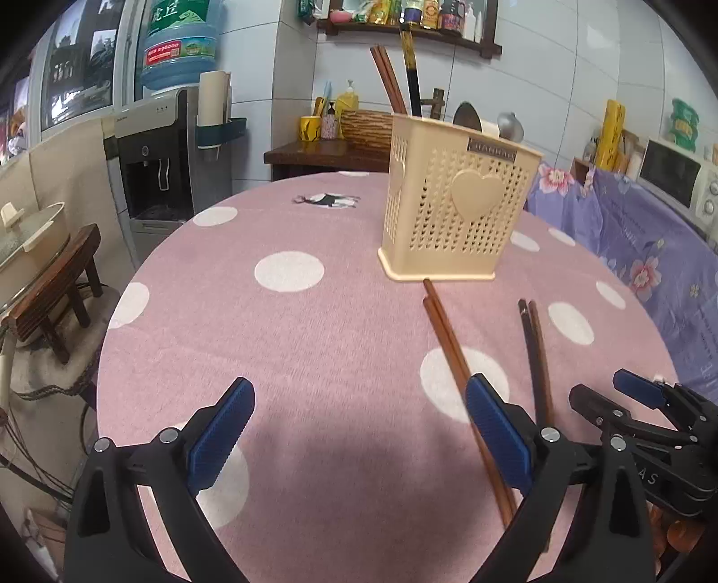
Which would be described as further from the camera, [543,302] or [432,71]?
[432,71]

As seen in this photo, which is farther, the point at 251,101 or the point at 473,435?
the point at 251,101

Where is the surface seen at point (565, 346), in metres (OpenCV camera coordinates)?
(0.206, 0.046, 0.216)

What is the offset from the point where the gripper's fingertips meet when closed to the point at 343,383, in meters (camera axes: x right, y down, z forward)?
(-0.011, 0.019, 0.045)

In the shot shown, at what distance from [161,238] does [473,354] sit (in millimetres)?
945

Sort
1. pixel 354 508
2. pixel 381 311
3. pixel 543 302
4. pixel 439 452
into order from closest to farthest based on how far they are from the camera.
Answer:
pixel 354 508, pixel 439 452, pixel 381 311, pixel 543 302

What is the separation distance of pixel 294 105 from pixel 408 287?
977 mm

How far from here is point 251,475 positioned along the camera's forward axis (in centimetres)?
12.0

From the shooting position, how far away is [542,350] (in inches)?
8.22

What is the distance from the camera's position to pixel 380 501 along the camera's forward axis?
0.387 ft

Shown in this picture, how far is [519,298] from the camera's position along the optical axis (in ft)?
0.882

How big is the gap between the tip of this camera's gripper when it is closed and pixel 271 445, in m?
0.070

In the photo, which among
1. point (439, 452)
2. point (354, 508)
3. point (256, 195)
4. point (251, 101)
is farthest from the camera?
point (251, 101)

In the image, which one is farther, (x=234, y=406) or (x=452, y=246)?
(x=452, y=246)

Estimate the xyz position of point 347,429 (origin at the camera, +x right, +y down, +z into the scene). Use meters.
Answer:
(-0.007, 0.076, 0.150)

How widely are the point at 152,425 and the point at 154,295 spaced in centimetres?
14.2

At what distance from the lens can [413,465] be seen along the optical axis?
0.135 metres

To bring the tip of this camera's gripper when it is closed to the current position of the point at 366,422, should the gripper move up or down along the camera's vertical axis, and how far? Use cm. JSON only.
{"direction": "down", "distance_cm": 3.8}

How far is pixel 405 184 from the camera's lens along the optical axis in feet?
0.683

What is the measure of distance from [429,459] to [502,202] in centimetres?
22.7

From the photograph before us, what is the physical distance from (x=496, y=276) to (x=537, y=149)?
114.2 cm

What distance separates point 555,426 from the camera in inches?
5.96

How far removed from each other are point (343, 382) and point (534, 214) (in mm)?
801

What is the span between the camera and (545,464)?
51 mm

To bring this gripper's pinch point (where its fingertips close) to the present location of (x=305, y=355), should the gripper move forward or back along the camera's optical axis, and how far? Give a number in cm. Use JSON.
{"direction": "forward", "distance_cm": 5.9}

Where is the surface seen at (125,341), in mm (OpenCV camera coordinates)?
(-199, 34, 170)

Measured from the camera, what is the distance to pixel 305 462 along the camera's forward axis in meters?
0.132
